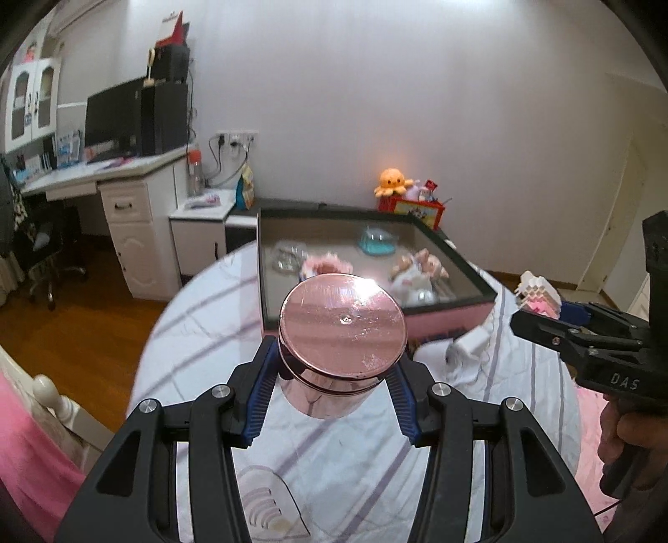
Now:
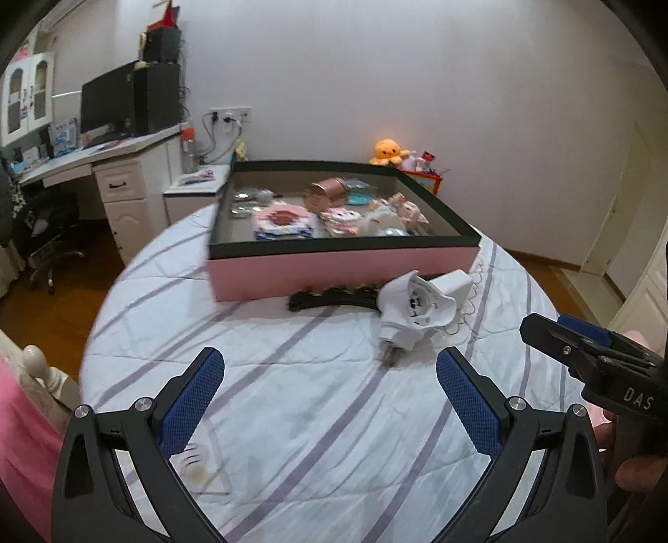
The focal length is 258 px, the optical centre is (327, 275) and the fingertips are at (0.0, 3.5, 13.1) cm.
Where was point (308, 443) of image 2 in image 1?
[369, 487]
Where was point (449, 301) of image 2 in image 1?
[474, 360]
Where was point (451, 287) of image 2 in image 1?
[474, 345]
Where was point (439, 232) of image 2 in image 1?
[462, 290]
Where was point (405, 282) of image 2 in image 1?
[443, 349]
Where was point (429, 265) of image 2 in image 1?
[454, 322]
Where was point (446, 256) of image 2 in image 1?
[468, 314]
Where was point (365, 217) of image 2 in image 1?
[397, 279]
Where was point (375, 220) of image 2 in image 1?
[408, 282]
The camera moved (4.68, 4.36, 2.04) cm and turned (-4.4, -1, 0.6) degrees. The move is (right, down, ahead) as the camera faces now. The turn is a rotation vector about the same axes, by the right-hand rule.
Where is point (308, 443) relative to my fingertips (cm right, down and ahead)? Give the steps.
In image 1: (369, 487)
Lens distortion: too large to triangulate
Estimated depth ≈ 13.2 cm
Right of the camera ≈ -1.2 cm
Down from the camera ≈ 10.2 cm
From the fingertips = (right, down, depth) − fingertips = (-1.2, 10.2, 13.2) − (0.0, 3.5, 13.1) = (-1.2, 6.7, 0.1) cm
Between the fingers? no
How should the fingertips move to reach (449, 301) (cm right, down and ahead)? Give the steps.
In image 1: (474, 360)
Lens distortion: too large to triangulate
Estimated depth ≈ 19.3 cm
Right of the camera ≈ 10.0 cm
Down from the camera ≈ 2.1 cm
From the fingertips = (right, down, depth) − fingertips = (10.0, 2.1, 19.3) − (0.0, 3.5, 13.1) = (10.0, -1.4, 6.2) cm
Between the fingers? no
